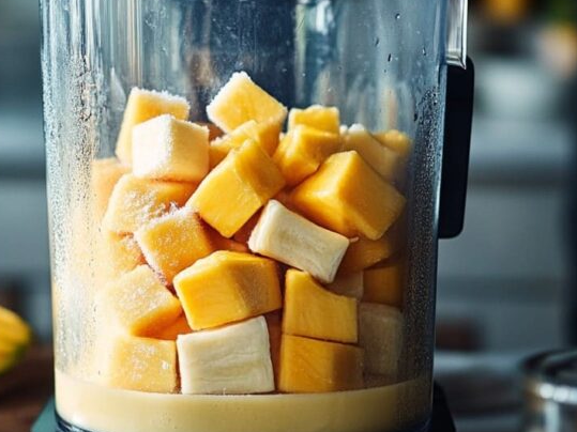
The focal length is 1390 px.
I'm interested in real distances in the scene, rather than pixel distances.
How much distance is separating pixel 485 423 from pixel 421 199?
0.88 ft

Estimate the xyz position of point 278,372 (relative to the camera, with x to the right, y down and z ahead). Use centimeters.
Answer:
(0, 8, 69)

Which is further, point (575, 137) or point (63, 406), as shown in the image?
point (575, 137)

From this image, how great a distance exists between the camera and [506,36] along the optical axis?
271 cm

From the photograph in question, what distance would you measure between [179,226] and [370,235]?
0.10 meters

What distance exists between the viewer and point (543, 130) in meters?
2.42

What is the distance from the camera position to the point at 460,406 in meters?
0.97

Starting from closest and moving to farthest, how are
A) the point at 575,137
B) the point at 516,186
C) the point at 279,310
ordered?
the point at 279,310 → the point at 575,137 → the point at 516,186

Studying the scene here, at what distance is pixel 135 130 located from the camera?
27.8 inches

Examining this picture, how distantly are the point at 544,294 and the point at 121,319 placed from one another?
177 centimetres

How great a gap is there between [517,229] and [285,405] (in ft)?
5.58

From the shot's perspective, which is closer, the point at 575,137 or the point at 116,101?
the point at 116,101

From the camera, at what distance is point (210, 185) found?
26.6 inches

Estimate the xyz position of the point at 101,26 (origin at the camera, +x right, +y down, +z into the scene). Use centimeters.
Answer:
(-10, -10, 72)

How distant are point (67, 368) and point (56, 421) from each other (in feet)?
0.13

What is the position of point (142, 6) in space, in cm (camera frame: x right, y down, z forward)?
(-7, -11, 71)

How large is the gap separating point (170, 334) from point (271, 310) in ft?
0.17

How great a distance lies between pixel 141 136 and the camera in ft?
2.29

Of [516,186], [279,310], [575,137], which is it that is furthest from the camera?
[516,186]

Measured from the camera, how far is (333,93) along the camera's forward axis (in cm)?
75

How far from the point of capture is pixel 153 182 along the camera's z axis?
0.69m

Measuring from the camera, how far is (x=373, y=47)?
2.41ft

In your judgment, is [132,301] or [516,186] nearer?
[132,301]
